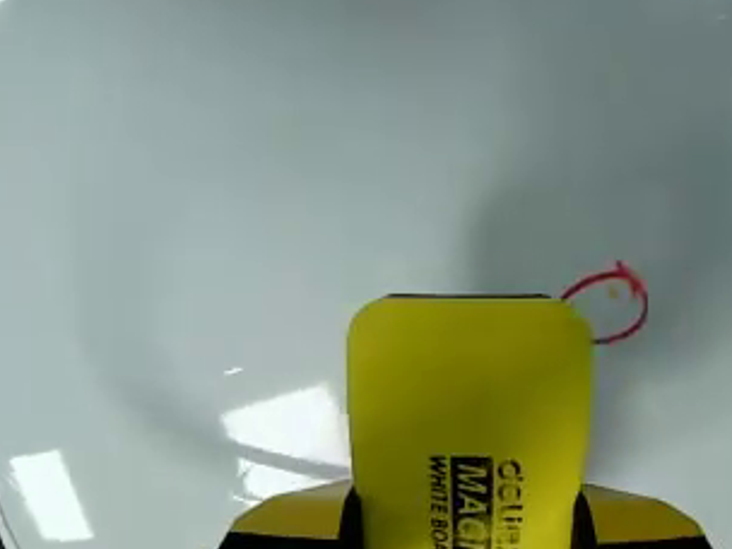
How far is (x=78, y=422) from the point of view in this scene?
0.692 ft

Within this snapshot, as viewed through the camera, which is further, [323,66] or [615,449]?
[323,66]

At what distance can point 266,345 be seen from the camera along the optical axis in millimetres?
190

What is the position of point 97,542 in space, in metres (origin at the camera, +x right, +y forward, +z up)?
(-0.148, 0.213, -0.136)

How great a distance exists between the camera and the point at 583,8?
0.164 m

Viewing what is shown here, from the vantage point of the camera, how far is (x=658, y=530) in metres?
0.069

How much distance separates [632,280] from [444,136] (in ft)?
0.281

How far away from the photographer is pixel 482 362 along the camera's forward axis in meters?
0.090

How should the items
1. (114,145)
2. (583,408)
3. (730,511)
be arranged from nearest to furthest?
(583,408), (730,511), (114,145)

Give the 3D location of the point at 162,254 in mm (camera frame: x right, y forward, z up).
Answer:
(-85, 199, 8)

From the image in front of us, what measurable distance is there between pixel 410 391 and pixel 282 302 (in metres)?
0.105

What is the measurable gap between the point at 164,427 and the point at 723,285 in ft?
0.764

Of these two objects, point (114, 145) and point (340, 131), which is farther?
point (114, 145)

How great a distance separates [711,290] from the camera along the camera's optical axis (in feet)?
0.513

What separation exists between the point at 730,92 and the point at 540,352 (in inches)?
6.05

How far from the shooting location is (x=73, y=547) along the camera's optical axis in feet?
0.714

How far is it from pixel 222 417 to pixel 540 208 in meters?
0.146

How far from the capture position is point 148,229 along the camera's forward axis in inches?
7.89

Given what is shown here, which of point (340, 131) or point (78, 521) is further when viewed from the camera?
point (78, 521)

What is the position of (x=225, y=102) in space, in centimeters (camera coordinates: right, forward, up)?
(-5.9, 19.3, 6.8)

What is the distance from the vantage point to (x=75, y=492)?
21.4 cm

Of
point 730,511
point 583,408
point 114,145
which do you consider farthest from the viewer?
point 114,145

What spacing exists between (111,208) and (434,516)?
0.610ft
